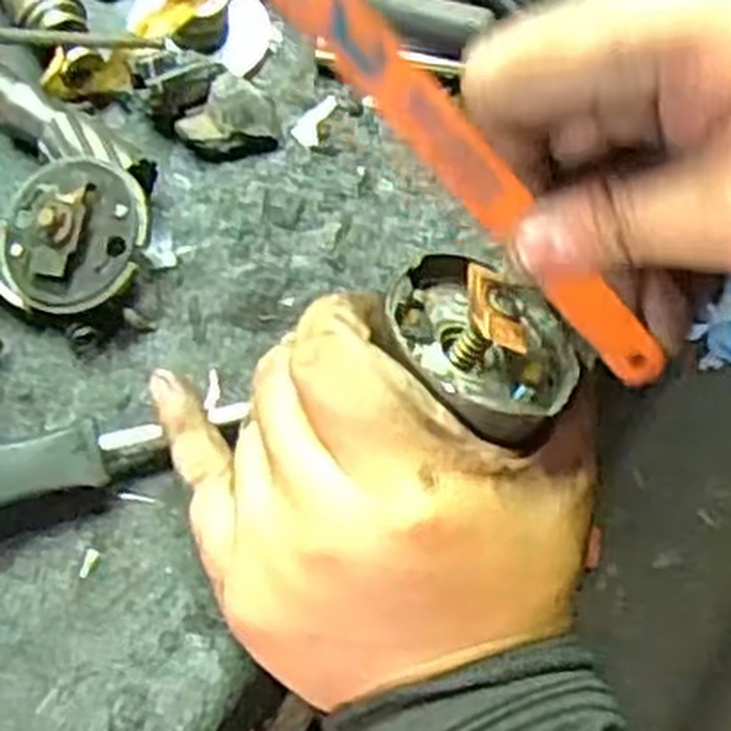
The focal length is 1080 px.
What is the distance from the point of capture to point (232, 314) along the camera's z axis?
33.4 cm

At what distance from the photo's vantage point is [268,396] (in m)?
0.265

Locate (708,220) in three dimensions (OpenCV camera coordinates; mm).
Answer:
(67, -28, 214)

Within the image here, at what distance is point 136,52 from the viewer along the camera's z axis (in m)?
0.352

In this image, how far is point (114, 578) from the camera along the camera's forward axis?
0.292 meters

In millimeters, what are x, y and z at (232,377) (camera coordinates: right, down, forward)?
(-40, 3, 323)

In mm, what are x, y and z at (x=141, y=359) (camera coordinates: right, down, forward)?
(-68, -2, 325)

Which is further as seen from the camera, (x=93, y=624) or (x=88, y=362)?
(x=88, y=362)

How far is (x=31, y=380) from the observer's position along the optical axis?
319 millimetres

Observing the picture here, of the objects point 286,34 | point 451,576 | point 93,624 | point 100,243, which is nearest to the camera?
point 451,576

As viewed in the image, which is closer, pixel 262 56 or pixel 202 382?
pixel 202 382

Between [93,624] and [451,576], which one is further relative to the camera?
[93,624]

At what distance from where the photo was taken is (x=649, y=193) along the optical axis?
8.68 inches

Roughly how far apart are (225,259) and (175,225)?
2.0 cm

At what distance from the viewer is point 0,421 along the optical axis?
0.312 metres

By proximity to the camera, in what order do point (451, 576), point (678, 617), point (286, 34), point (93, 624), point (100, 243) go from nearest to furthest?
point (451, 576), point (93, 624), point (100, 243), point (286, 34), point (678, 617)

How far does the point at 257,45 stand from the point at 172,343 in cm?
12.8

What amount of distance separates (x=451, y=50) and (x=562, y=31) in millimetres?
164

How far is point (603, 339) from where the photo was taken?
0.852 ft

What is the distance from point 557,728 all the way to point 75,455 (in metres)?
0.140

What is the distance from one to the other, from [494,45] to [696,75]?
1.58 inches

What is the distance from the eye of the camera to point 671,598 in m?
1.149

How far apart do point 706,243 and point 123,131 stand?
0.216 m
